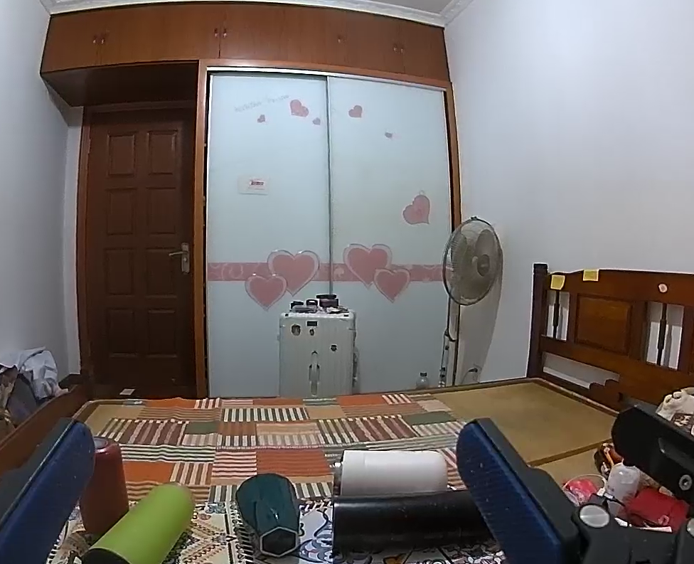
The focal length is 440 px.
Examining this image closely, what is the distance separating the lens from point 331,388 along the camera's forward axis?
2.062m

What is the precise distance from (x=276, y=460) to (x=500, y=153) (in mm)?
1881

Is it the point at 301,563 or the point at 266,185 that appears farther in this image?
the point at 266,185

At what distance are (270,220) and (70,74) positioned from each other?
5.095ft

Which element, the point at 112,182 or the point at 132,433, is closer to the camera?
the point at 132,433

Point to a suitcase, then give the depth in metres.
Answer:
(319,348), 2.047 metres

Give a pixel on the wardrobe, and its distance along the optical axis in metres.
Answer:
(326, 195), 2.433 metres

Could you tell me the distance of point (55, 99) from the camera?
221.3cm

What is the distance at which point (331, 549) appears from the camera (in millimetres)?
422

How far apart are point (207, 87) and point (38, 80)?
105.3cm

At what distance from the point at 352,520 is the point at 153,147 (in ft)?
9.567

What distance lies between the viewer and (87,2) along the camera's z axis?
6.319 feet

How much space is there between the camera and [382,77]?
2468 millimetres

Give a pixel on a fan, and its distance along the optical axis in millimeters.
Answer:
(472, 255), 2079 millimeters

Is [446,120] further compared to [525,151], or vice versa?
[446,120]

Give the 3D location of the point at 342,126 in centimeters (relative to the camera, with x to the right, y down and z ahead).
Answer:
(-0.7, -90.4, 244.0)

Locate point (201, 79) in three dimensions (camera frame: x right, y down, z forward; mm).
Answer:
(-783, -1161, 2189)

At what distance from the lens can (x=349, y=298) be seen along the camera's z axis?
8.142 feet

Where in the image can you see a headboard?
[668,326]

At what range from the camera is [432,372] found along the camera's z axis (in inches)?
102.91

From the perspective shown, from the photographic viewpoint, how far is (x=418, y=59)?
2539 millimetres
